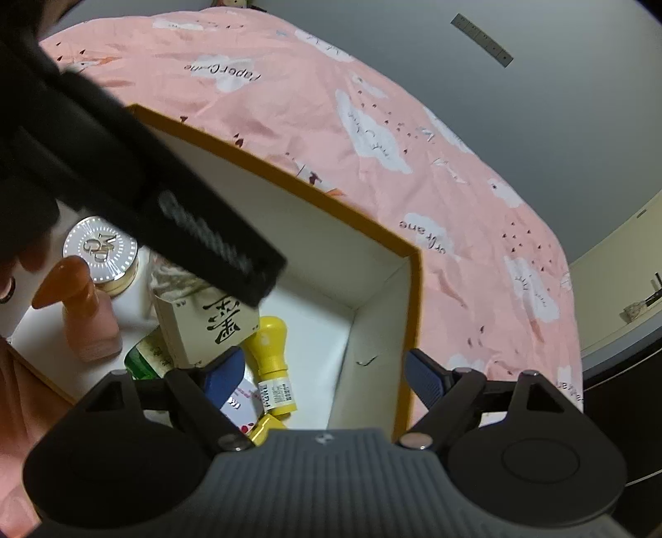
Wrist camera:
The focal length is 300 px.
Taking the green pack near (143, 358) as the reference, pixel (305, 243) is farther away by 3.8in.
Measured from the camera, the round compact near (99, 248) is 8.3in away.
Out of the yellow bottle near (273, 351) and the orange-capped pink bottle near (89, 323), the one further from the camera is the yellow bottle.
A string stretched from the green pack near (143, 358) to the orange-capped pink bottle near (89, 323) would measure 1.9in.
